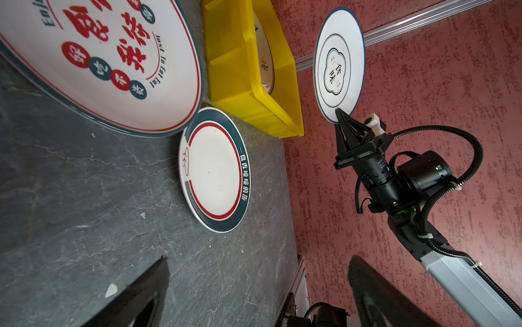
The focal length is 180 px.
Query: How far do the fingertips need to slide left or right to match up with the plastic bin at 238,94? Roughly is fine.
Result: 0.03 m left.
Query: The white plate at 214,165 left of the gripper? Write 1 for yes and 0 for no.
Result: 1
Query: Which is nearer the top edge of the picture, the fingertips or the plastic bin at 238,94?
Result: The plastic bin at 238,94.
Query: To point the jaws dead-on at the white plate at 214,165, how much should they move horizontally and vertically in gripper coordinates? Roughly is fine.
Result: 0.07 m left; 0.05 m down.
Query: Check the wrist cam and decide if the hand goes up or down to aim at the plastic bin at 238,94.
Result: Up.
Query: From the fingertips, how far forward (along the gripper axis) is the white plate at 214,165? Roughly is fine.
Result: 0.20 m.
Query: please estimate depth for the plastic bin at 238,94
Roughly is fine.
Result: 0.29 m.
